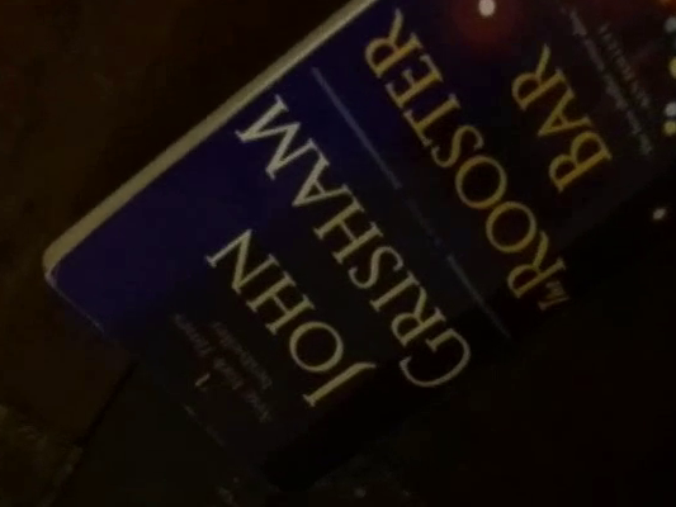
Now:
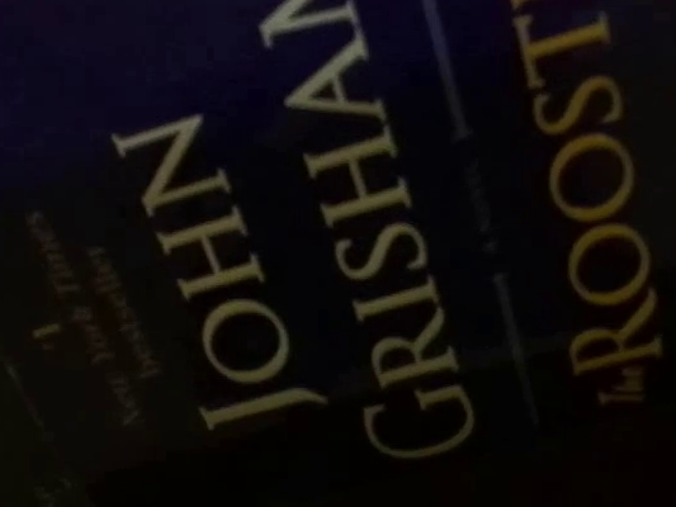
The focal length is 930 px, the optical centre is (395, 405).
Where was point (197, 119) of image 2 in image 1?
[248, 231]
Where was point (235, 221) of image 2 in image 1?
[287, 279]
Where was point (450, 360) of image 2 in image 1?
[439, 315]
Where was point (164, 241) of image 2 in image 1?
[251, 305]
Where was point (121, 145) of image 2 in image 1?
[211, 260]
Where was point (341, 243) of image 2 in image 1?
[351, 270]
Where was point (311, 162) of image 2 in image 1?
[318, 231]
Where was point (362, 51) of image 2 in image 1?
[325, 162]
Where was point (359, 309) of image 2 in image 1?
[375, 305]
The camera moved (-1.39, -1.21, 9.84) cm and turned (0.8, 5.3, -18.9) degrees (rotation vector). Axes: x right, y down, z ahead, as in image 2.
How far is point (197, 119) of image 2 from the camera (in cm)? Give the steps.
Same point in image 1: (248, 231)
Lens distortion: small
Corrected for the turn = (248, 231) rotated by (-0.8, -5.3, 18.9) degrees = (224, 189)
Parallax in y = 189 - 119 = 70 px
Pixels from centre = 189 - 405 = -216 px
Depth = (focal length * move down - pixels from centre * move ahead) / parallax = (930 * (-1.21) - (-216) * 9.84) / 70 = (-1125.3 - (-2125.44)) / 70 = 1000.14 / 70 = 14.3 cm
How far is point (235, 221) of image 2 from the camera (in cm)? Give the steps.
Same point in image 1: (287, 279)
Lens distortion: small
Corrected for the turn = (287, 279) rotated by (-0.8, -5.3, 18.9) degrees = (246, 248)
Parallax in y = 248 - 221 = 27 px
Pixels from centre = 248 - 405 = -157 px
Depth = (focal length * move down - pixels from centre * move ahead) / parallax = (930 * (-1.21) - (-157) * 9.84) / 27 = (-1125.3 - (-1544.88)) / 27 = 419.58 / 27 = 15.5 cm
